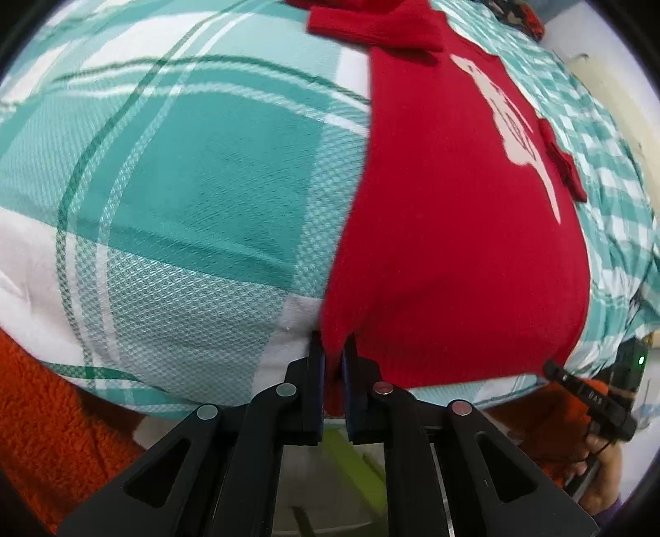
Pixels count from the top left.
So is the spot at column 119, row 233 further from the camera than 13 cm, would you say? No
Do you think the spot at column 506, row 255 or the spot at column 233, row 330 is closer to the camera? The spot at column 233, row 330
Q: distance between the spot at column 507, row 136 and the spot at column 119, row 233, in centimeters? Approximately 24.5 cm
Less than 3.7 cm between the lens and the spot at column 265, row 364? No
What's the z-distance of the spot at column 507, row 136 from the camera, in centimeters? Approximately 14.2 cm
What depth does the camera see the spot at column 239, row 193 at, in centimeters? Approximately 7.5 cm
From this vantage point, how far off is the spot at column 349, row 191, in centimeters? Approximately 8.9 cm
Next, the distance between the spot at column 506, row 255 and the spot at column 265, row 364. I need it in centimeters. Approximately 13.3 cm
